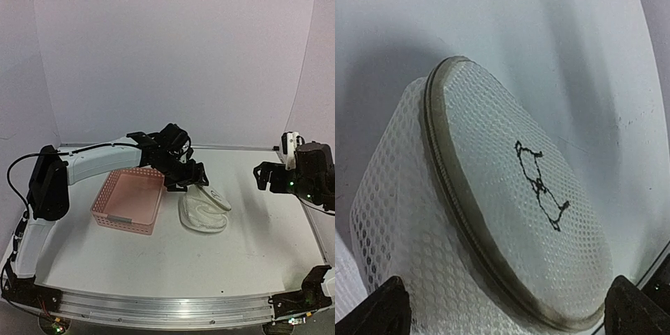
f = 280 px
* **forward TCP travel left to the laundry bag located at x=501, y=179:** 1.4 in
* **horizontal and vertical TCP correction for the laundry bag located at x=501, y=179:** 0.1 in left; 1.1 in up
